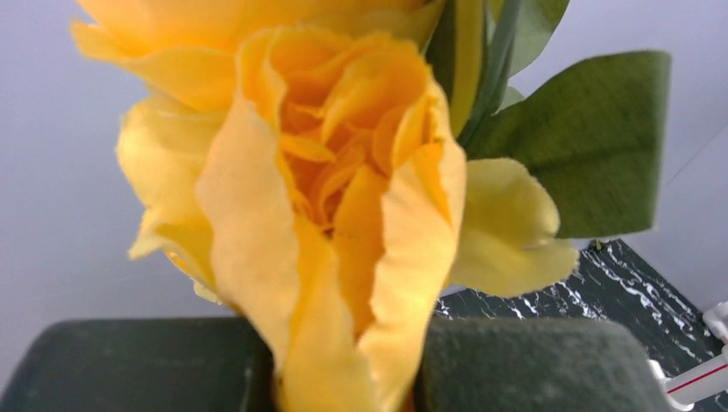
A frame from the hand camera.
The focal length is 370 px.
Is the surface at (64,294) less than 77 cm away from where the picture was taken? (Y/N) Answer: Y
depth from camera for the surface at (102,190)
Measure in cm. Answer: Approximately 27.9 cm.
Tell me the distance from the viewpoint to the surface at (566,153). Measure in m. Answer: Maybe 0.087 m.
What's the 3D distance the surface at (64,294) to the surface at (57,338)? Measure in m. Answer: Around 0.390 m, point to point.
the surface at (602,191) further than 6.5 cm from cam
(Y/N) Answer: Y
